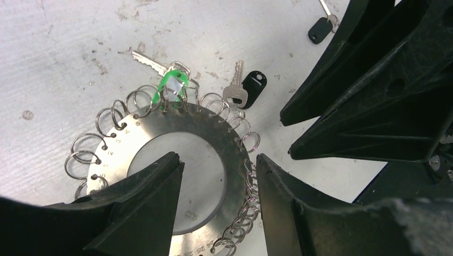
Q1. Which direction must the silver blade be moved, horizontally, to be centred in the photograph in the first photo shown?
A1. right

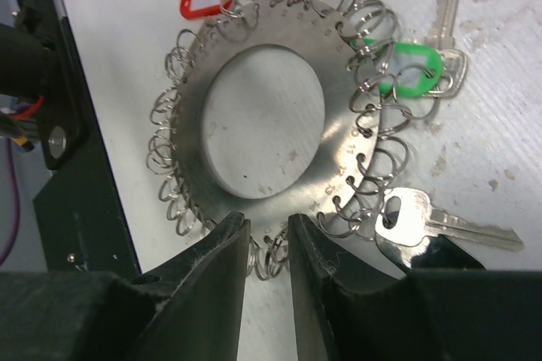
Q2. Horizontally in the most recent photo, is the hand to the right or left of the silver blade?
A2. left

